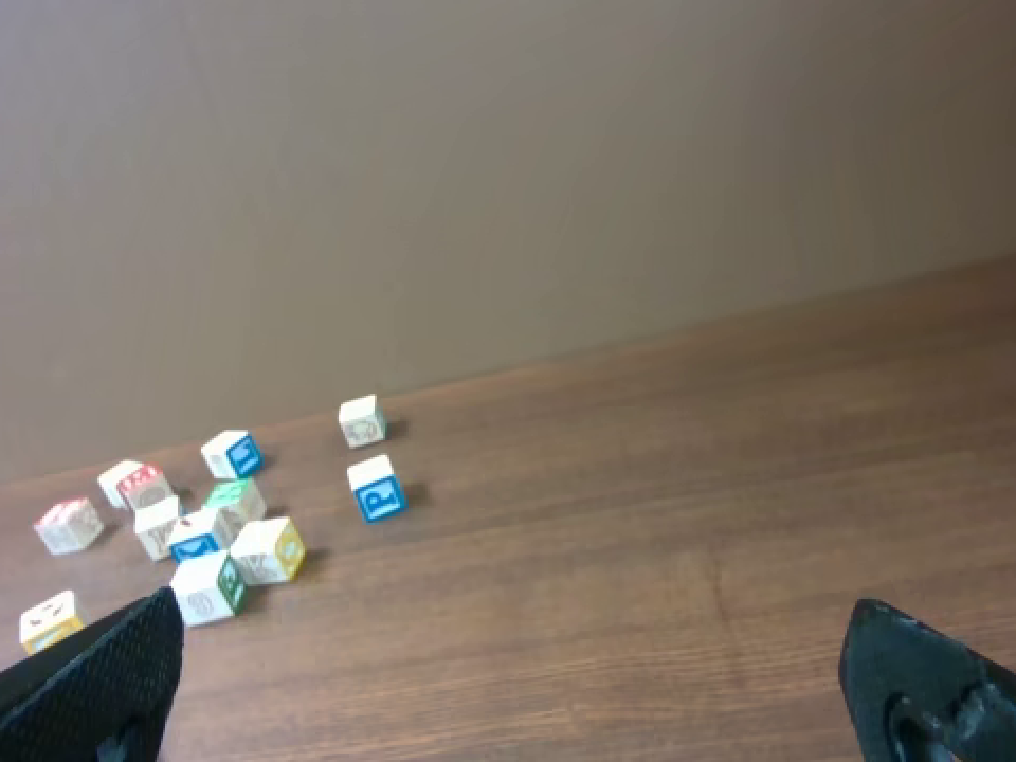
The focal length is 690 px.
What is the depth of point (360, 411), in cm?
56.3
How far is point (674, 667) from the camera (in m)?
0.305
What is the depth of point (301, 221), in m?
0.585
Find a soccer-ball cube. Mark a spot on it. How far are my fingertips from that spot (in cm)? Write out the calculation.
Where the fingertips would meet: at (510, 631), depth ~ 9.5 cm
Soccer-ball cube: at (68, 528), depth ~ 52.7 cm
Ahead = object depth - fingertip depth = 52.7 - 9.5 = 43.2 cm
Right of the fingertips ~ -34.3 cm
Down from the fingertips ~ 8.1 cm
Distance = sqrt(ahead**2 + right**2 + down**2) = sqrt(43.2**2 + (-34.3)**2 + 8.1**2) = 55.8 cm
